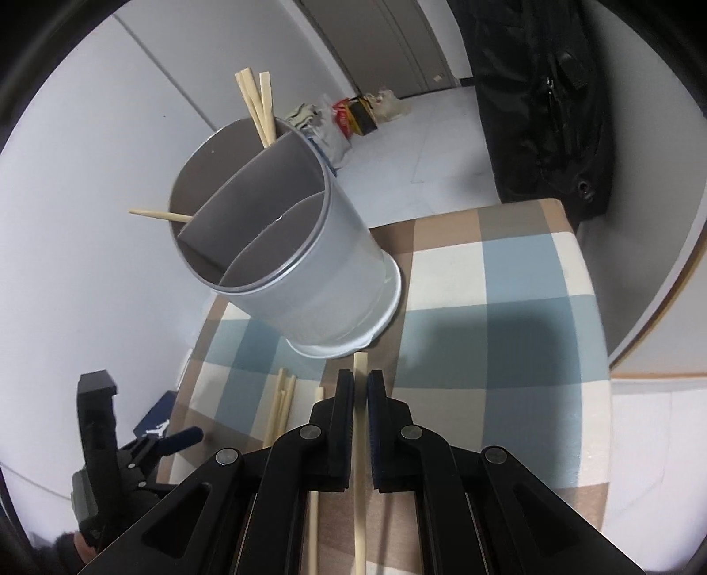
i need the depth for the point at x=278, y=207 ~17.3cm
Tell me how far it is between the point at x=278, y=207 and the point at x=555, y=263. ~20.7cm
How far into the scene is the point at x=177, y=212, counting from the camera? ~15.6cm
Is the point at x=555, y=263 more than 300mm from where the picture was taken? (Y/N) N
